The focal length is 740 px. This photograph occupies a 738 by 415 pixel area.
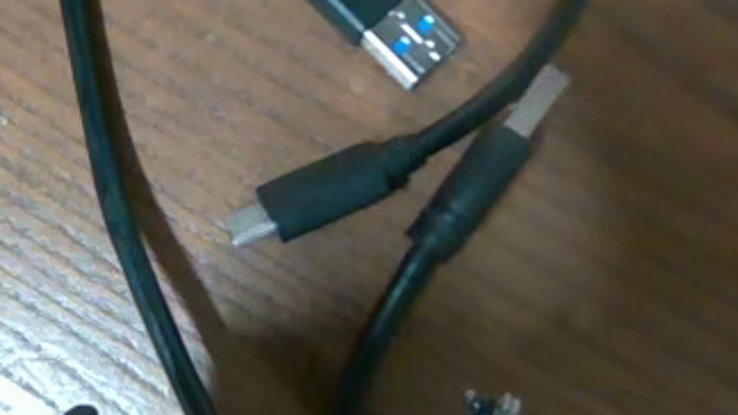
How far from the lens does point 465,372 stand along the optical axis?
0.126m

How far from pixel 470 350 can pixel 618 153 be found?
43mm

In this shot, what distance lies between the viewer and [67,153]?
125 millimetres

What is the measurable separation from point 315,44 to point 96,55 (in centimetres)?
3.9

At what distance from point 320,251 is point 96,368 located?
0.043 meters

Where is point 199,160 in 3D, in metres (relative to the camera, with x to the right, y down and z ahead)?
(-0.030, -0.008, 0.127)

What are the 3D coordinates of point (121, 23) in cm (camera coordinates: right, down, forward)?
(-4.5, -3.3, 12.9)

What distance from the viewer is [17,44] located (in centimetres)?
12.7

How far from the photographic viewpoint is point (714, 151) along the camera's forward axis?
13.6 centimetres

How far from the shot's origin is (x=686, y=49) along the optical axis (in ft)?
0.453

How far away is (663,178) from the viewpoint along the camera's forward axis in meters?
0.134

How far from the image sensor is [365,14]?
126mm

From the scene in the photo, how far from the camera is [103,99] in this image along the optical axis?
12.7cm

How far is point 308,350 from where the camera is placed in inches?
4.87

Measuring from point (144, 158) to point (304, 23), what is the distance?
0.122 feet

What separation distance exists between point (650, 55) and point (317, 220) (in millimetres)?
66

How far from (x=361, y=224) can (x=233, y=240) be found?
0.022m

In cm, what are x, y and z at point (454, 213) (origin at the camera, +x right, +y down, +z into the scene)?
(1.3, 0.1, 12.4)
